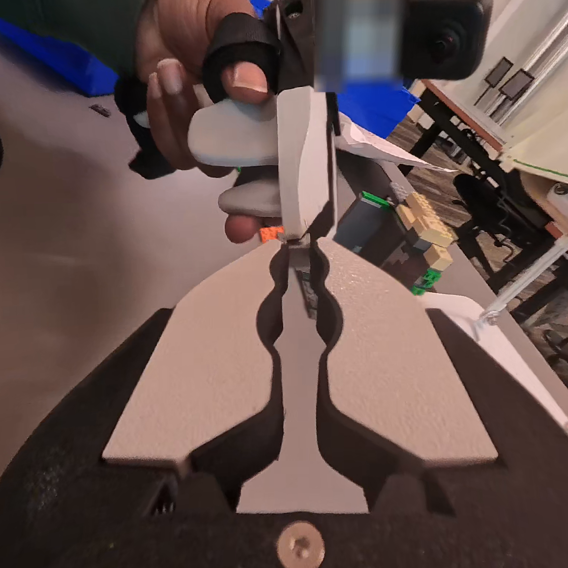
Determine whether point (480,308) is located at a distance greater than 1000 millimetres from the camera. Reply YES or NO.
NO
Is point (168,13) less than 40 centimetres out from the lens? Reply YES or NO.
YES
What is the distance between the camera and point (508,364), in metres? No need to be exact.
0.43
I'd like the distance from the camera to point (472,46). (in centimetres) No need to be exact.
19
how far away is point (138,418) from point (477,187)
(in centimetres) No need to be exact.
251
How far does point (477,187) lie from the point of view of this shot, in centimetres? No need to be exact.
222
